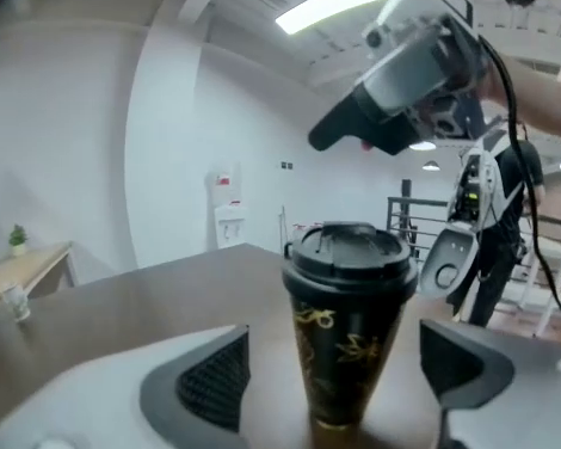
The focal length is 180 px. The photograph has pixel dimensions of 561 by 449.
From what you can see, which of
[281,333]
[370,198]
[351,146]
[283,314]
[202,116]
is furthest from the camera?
[370,198]

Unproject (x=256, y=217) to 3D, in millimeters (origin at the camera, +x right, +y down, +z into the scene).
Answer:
(-299, -81, 2234)

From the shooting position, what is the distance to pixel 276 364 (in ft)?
0.668

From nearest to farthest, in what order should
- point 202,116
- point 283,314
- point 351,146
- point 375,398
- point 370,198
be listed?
point 375,398 < point 283,314 < point 202,116 < point 351,146 < point 370,198

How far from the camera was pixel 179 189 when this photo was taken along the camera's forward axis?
1.478 meters

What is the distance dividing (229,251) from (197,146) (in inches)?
56.42

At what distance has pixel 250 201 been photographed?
7.061 feet

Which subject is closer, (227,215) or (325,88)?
(227,215)

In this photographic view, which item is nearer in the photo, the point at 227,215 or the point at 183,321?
the point at 183,321

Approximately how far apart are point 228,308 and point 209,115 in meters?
1.938

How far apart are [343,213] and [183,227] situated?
2.758 m

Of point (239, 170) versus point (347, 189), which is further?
point (347, 189)

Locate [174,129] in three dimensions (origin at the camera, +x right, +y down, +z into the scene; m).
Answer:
(-0.882, -0.759, 1.348)

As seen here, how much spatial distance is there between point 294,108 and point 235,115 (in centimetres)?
90.9

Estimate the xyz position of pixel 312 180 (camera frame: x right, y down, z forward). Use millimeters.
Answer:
(474, -685, 2730)

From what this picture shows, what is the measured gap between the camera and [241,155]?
6.555ft

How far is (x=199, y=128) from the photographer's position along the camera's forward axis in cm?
166.3

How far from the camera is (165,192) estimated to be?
139.9 centimetres

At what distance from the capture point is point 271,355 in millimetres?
221

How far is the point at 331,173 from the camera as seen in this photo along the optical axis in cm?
298.2

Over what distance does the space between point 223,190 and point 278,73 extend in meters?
1.738

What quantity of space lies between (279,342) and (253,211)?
6.588ft

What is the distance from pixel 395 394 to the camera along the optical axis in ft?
0.402
